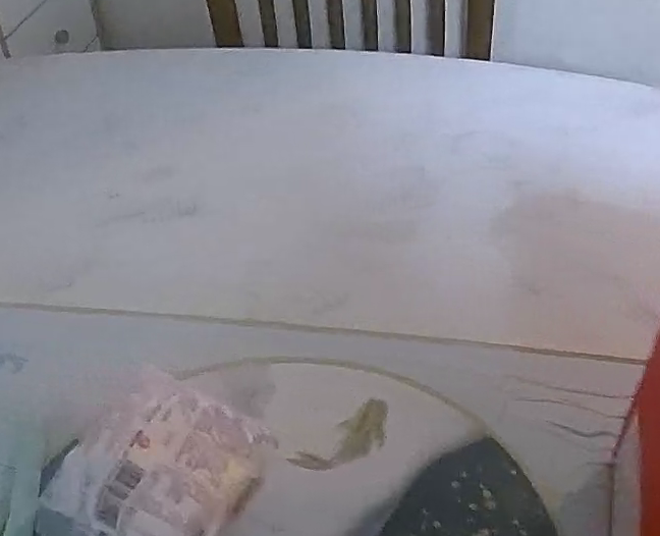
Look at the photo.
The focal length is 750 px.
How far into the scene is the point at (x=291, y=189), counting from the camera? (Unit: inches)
18.6
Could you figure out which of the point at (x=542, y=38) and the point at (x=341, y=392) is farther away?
point at (x=542, y=38)
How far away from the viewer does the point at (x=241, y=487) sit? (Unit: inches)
11.6
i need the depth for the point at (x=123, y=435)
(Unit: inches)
11.2
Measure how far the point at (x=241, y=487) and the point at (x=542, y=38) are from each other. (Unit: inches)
43.1
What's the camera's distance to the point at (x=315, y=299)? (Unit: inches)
15.7
